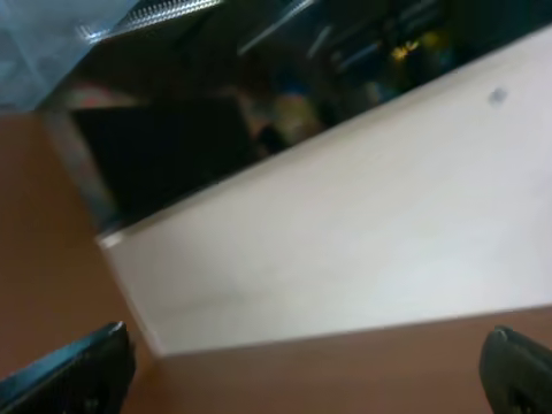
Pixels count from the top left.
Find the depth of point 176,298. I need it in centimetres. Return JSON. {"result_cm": 100.7}
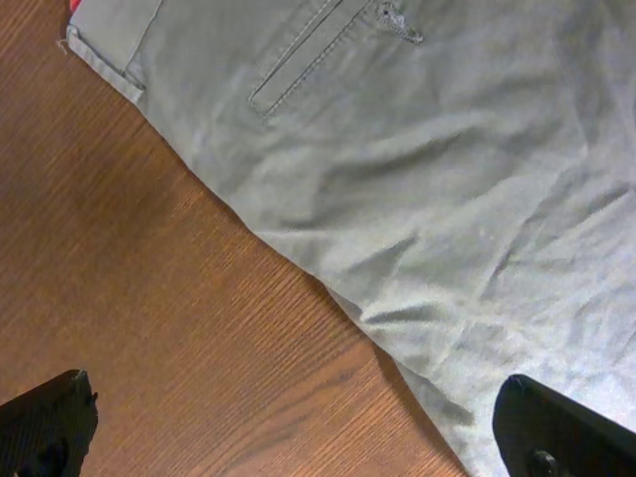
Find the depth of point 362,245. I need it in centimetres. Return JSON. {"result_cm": 22.0}
